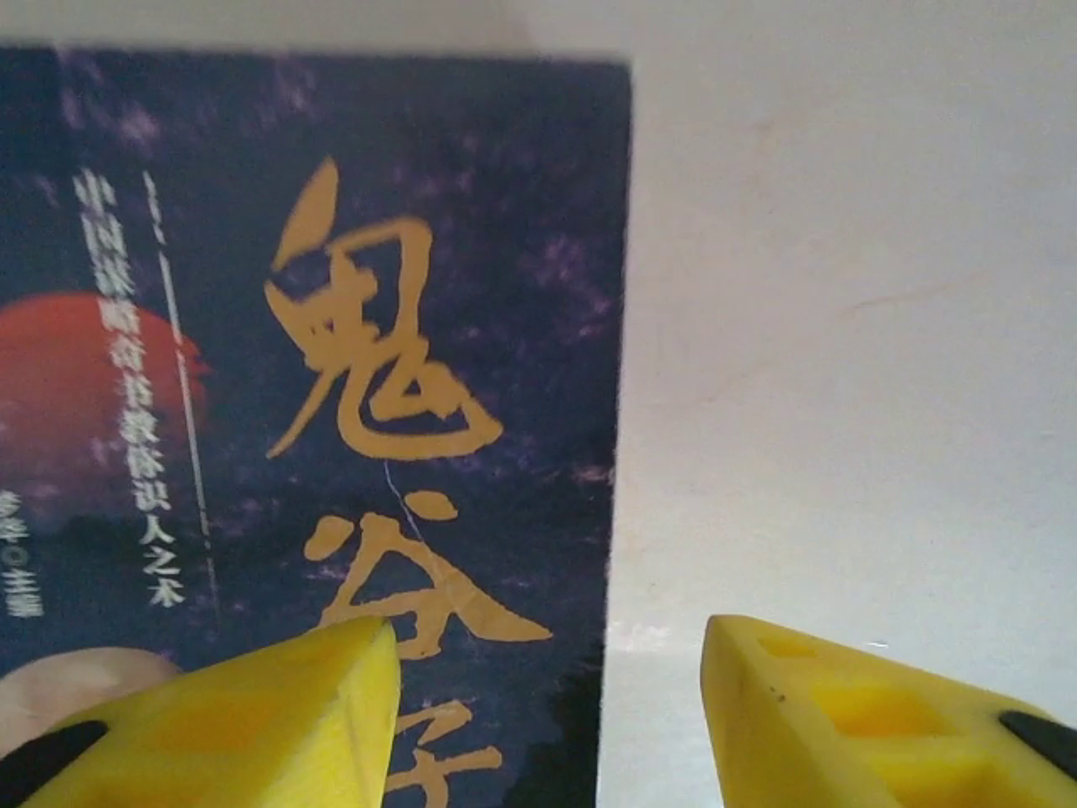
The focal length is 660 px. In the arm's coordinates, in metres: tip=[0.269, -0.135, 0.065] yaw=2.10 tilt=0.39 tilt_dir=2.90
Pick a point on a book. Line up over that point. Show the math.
Book: at (189, 404)
Going straight down, the gripper lands at: (487, 536)
Error right in the picture ≈ -0.050 m
Error up in the picture ≈ 0.034 m
Picture right, in the arm's axes = (cos(yaw), sin(yaw)) = (cos(2.10), sin(2.10)) = (-0.505, 0.863)
Picture up, in the arm's axes = (-sin(yaw), cos(yaw)) = (-0.863, -0.505)
Move = error right × picture right + error up × picture up = -0.050 × (-0.505, 0.863) + 0.034 × (-0.863, -0.505) = (-0.004, -0.060) m
Target = tip + move = (0.269, -0.135) + (-0.004, -0.060) = (0.265, -0.195) m
Length of the move = √((-0.004)² + (-0.060)²) = 0.060 m
Lined up to begin with (within 0.02 m)? 0.060 ≥ 0.02, so no
